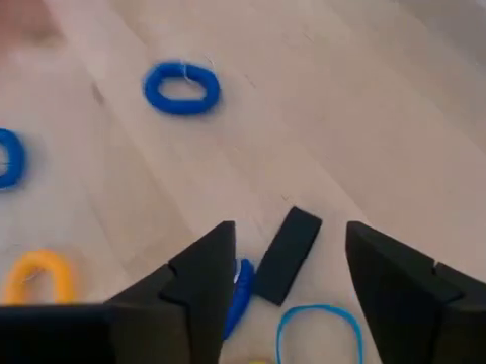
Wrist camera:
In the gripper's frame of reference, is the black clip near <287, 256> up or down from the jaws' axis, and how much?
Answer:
down 5.0 cm
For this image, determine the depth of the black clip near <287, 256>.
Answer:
18.6 cm
